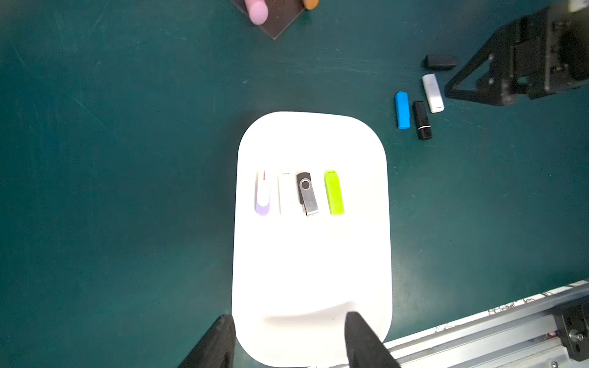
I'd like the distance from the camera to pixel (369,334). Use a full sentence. Judging by eye, pixel (369,334) is 75 millimetres from the camera.
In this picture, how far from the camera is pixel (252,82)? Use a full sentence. The distance from the camera to pixel (252,82) is 289 millimetres.
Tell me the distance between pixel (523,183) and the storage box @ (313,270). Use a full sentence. In the real scene, pixel (523,183) and the storage box @ (313,270) are separated by 353 millimetres, point to point.
